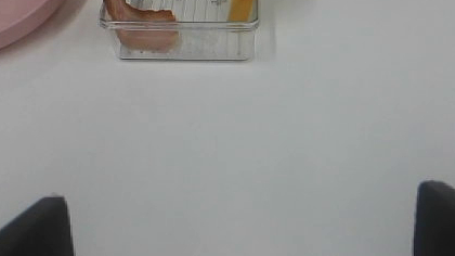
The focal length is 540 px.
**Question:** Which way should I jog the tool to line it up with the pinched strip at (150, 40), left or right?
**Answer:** left

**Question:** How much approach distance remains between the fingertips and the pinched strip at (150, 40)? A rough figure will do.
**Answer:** 35 cm

